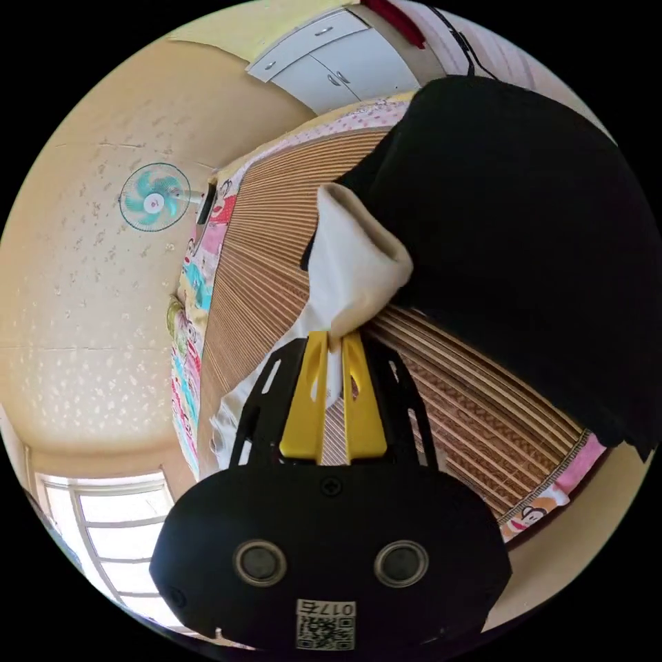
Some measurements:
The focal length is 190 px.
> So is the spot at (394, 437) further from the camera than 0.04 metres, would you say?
yes
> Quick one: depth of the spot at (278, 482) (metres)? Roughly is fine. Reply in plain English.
About 0.04 metres from the camera.
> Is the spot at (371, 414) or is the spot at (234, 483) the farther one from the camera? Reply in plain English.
It would be the spot at (371, 414).
